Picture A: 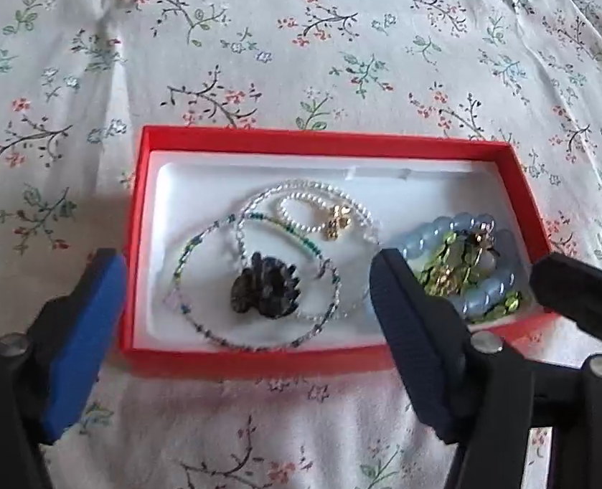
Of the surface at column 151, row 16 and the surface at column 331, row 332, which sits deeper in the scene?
the surface at column 151, row 16
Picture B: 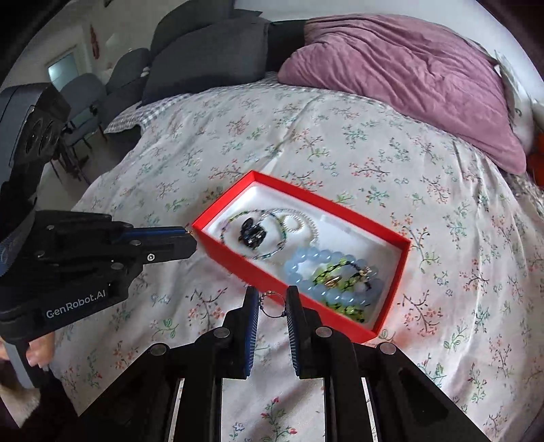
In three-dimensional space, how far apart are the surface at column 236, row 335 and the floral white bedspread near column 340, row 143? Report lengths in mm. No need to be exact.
323 millimeters
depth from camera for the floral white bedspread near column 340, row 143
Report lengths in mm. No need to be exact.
303 millimeters
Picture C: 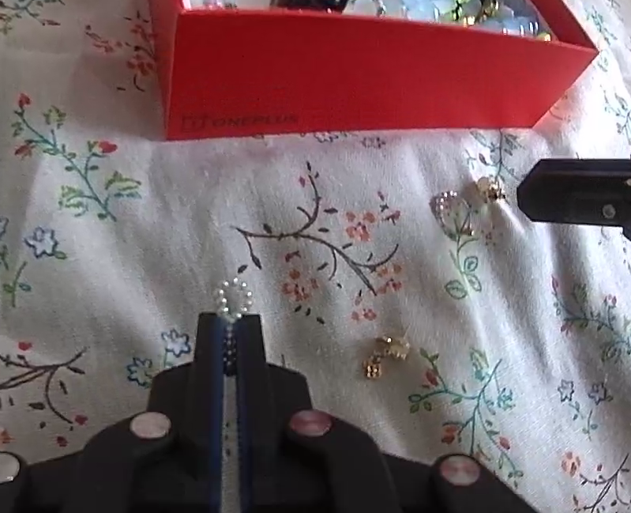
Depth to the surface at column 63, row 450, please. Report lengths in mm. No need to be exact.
108 millimeters
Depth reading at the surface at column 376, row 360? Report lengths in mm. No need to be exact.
151 millimeters
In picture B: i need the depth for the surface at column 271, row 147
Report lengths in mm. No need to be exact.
332 millimeters
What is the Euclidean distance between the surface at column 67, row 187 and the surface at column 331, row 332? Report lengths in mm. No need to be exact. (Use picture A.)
146 millimeters
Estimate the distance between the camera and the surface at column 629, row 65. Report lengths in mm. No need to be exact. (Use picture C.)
292 millimeters
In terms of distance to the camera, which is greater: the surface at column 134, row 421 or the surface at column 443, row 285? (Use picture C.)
the surface at column 443, row 285
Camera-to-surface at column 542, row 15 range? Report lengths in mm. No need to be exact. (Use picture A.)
340 millimeters
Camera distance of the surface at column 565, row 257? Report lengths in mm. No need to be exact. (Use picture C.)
192 millimeters
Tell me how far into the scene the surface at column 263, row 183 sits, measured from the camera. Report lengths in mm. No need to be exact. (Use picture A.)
187 millimeters
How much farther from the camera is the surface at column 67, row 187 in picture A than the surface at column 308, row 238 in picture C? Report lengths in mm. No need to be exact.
43 millimeters
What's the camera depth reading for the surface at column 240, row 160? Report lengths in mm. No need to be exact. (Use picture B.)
311 millimeters
